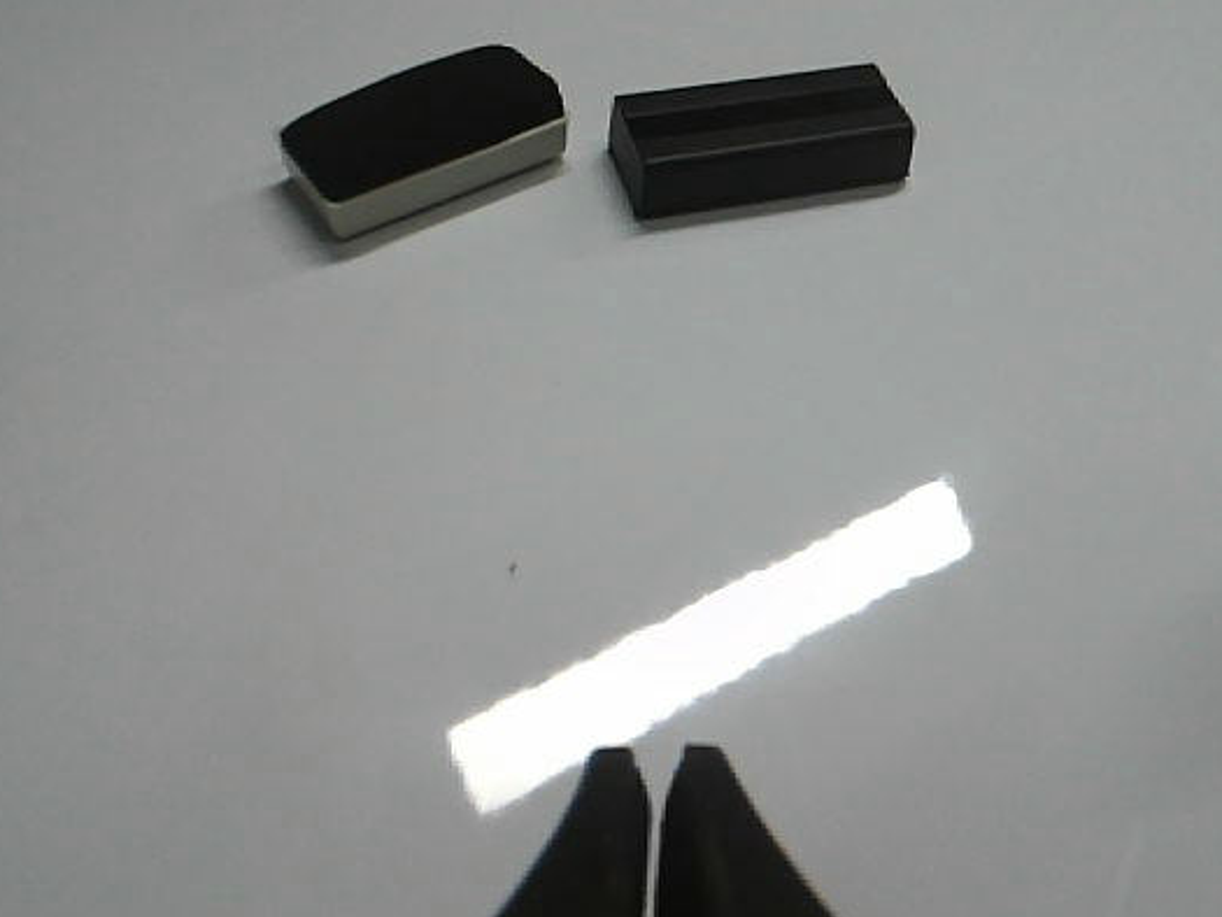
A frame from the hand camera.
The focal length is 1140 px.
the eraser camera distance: 0.474 m
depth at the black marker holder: 0.481 m
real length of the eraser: 0.117 m
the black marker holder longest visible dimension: 0.127 m
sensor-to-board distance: 0.478 m
